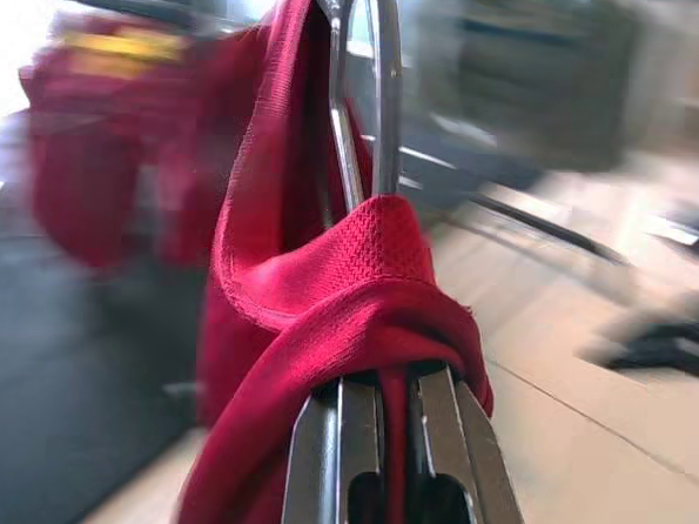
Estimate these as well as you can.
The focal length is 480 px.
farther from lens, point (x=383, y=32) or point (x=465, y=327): Point (x=383, y=32)
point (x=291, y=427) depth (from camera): 0.079 m
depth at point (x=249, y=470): 0.093 m
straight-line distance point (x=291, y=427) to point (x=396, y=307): 0.027 m
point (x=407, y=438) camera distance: 0.071 m
